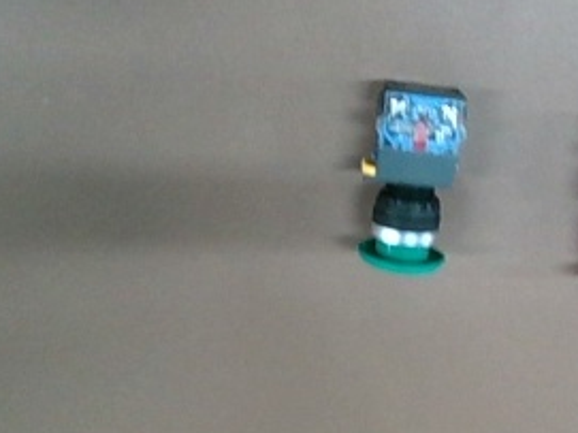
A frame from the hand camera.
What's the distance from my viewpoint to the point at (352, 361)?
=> That's 39.8 cm.
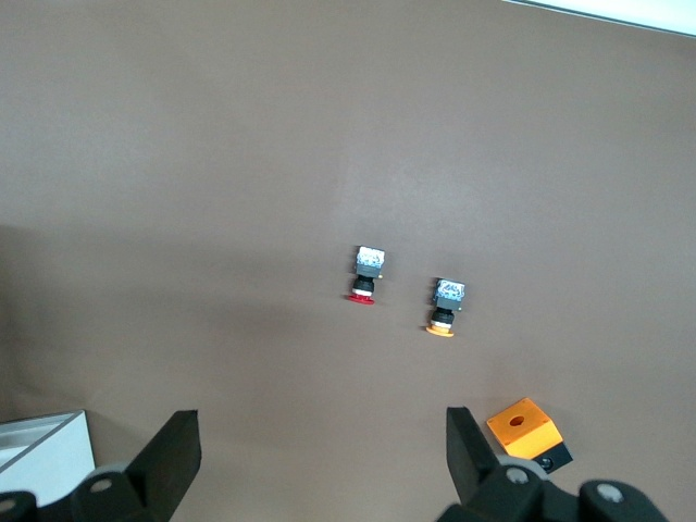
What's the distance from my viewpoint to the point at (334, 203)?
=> That's 58.6 cm.
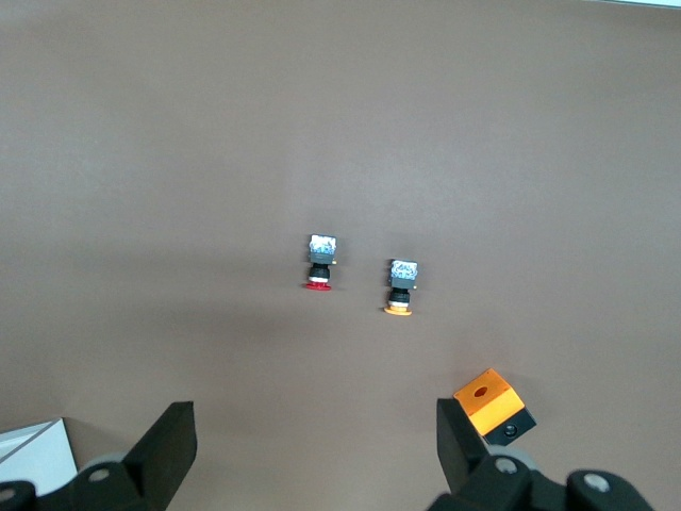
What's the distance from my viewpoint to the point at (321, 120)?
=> That's 58.1 cm.
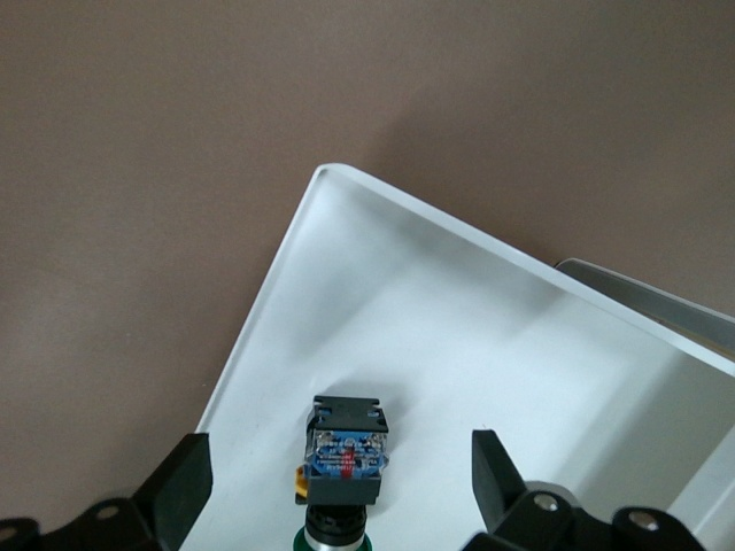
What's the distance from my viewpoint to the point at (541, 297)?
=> That's 20.7 cm.
